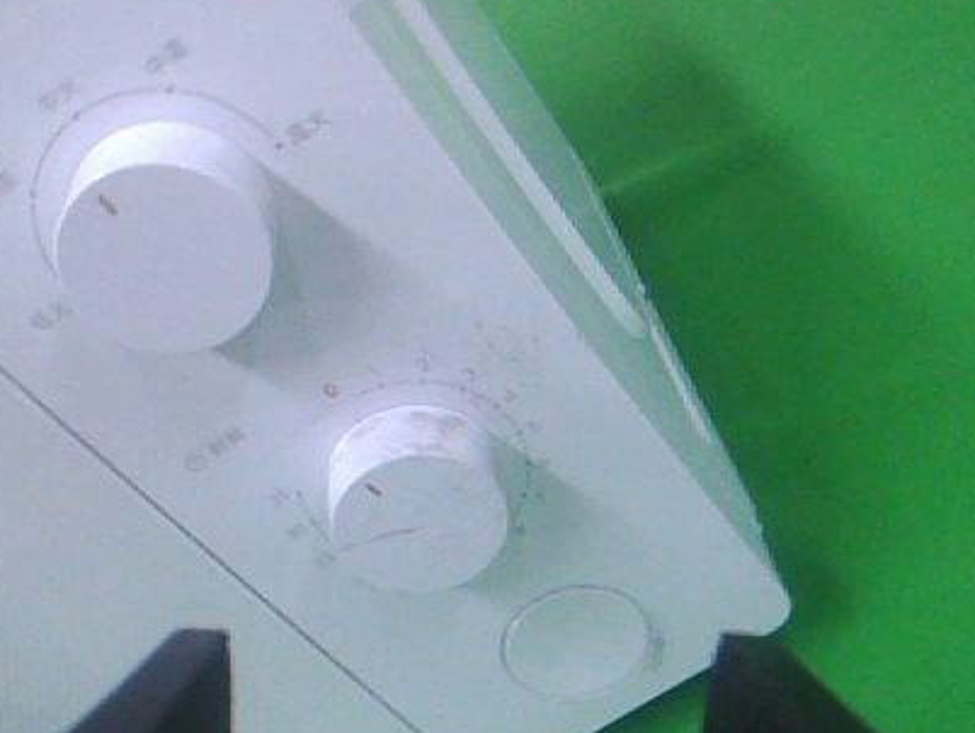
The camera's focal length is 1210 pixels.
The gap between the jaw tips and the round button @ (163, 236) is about 117 millimetres.
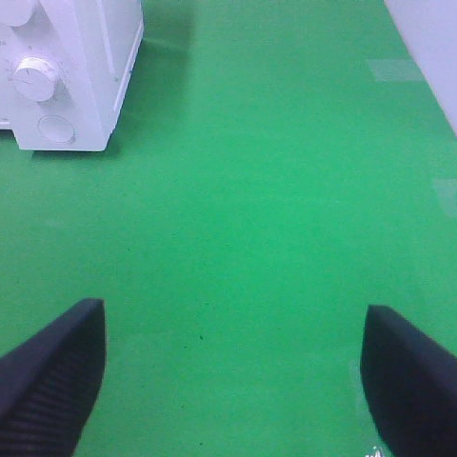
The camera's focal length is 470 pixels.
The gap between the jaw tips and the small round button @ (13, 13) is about 377 millimetres.
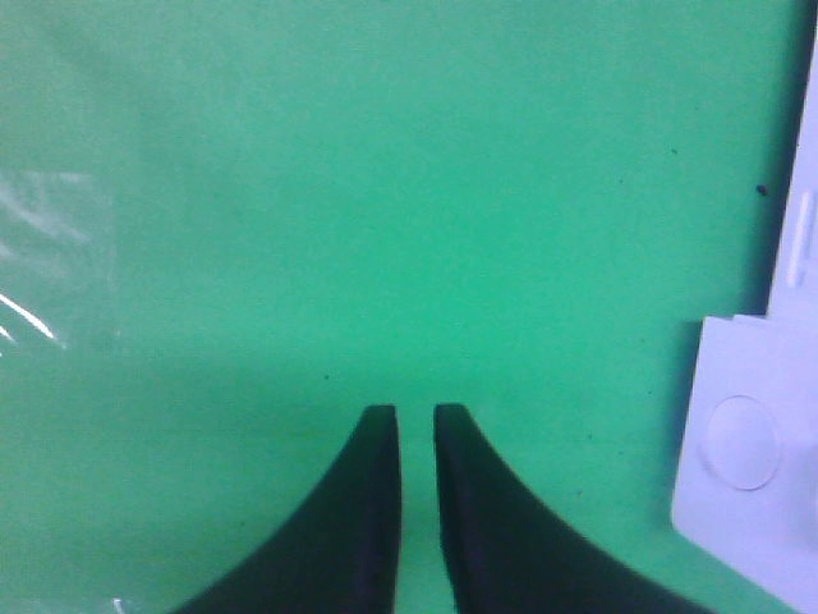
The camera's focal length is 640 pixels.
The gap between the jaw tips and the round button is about 166 millimetres.
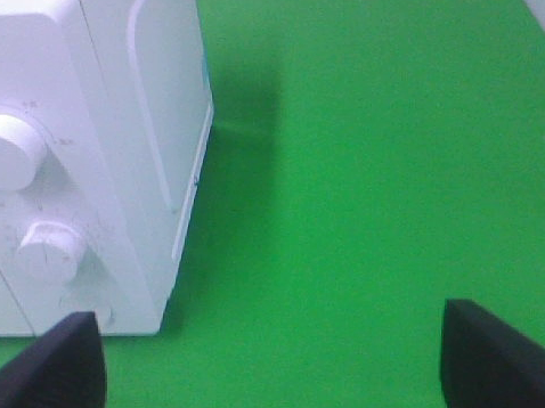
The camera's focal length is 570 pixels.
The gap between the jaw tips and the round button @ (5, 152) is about 212 millimetres.
